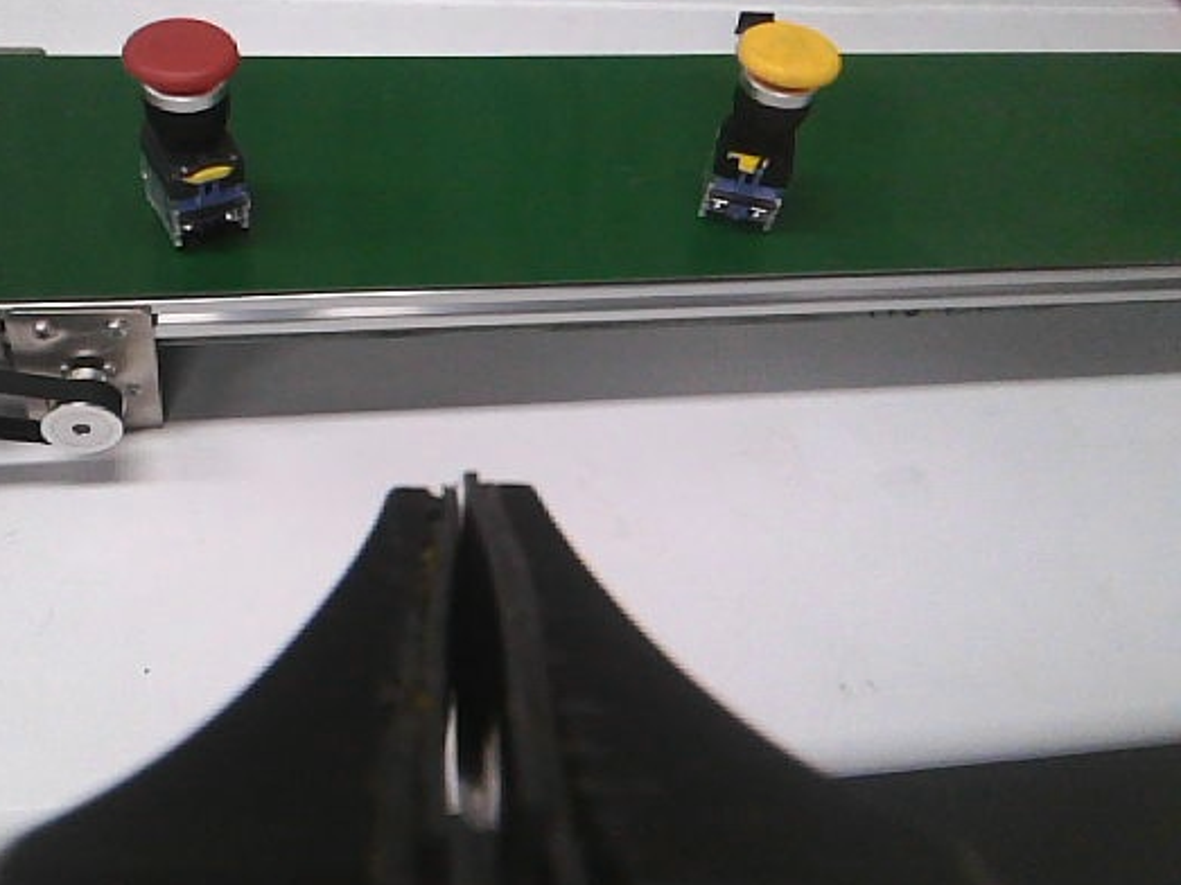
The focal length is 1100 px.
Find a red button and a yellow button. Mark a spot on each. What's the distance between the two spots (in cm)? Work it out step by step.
Red button: pixel (175, 55), depth ≈ 37.2 cm
Yellow button: pixel (786, 55), depth ≈ 39.8 cm
Difference in the image plane ≈ 21.2 cm
Depth difference = 39.8 - 37.2 = 2.6 cm
Distance = √(difference in the image plane² + depth difference²) = √(21.2² + 2.6²) = 21.4 cm
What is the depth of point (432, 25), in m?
0.65
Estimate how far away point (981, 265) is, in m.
0.44
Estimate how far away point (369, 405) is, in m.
0.46
